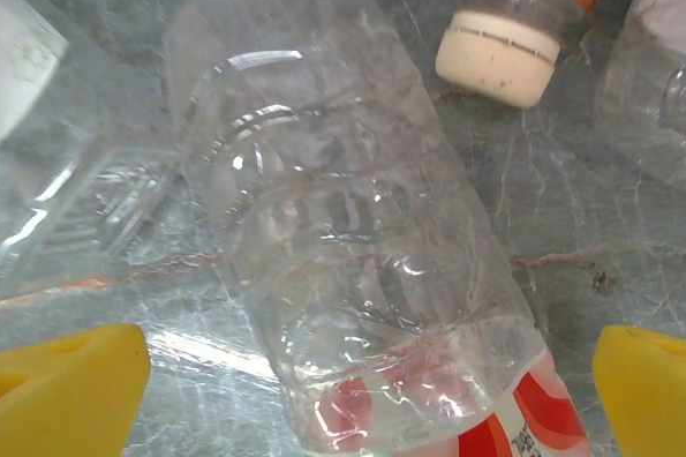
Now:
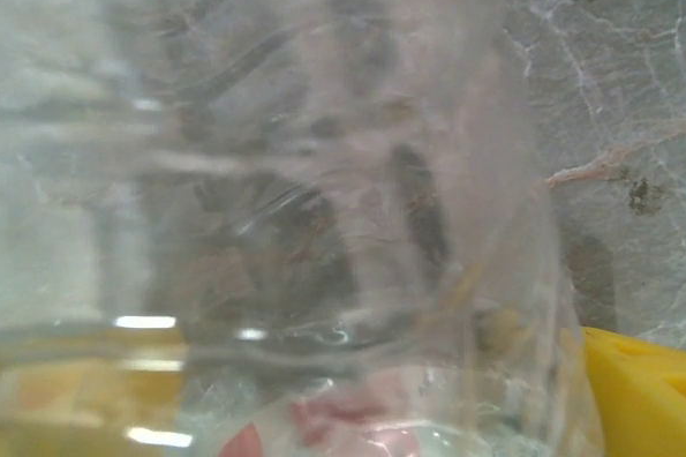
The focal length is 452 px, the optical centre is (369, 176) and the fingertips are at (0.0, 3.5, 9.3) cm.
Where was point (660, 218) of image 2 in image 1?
[610, 299]
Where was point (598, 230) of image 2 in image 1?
[569, 296]
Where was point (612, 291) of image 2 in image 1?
[573, 339]
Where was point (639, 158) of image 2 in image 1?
[602, 258]
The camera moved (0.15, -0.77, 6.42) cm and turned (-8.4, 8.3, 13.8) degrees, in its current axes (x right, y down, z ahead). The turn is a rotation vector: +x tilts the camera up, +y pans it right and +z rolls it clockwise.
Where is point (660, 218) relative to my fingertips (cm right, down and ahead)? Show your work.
Same point in image 1: (610, 299)
Lens distortion: small
Corrected for the turn = (610, 299) rotated by (8.4, -8.3, -13.8) degrees = (541, 177)
Disparity in x = 541 - 660 = -119 px
Pixels from centre = 541 - 369 = 172 px
Depth = (focal length * move right - pixels from centre * move ahead) / disparity = (452 * 0.15 - 172 * 6.42) / (-119) = (67.8 - 1104.24) / (-119) = -1036.44 / (-119) = 8.7 cm
Right of the camera = (x - centre x) * depth / focal length = (660 - 369) * 8.7 / 452 = 5.6 cm
Down from the camera = (y - centre y) * depth / focal length = (218 - 176) * 8.7 / 452 = 0.8 cm
From the fingertips = (right, down, depth) - fingertips = (5.6, 0.8, 8.7) - (0.0, 3.5, 9.3) = (5.6, -2.7, -0.6) cm
Between the fingers? no
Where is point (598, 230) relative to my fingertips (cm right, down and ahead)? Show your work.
Same point in image 1: (569, 296)
Lens distortion: small
Corrected for the turn = (569, 296) rotated by (8.4, -8.3, -13.8) degrees = (506, 184)
Disparity in x = 506 - 598 = -92 px
Pixels from centre = 506 - 369 = 137 px
Depth = (focal length * move right - pixels from centre * move ahead) / disparity = (452 * 0.15 - 137 * 6.42) / (-92) = (67.8 - 879.54) / (-92) = -811.74 / (-92) = 8.8 cm
Right of the camera = (x - centre x) * depth / focal length = (598 - 369) * 8.8 / 452 = 4.5 cm
Down from the camera = (y - centre y) * depth / focal length = (230 - 176) * 8.8 / 452 = 1.1 cm
From the fingertips = (right, down, depth) - fingertips = (4.5, 1.1, 8.8) - (0.0, 3.5, 9.3) = (4.5, -2.4, -0.5) cm
Between the fingers? no
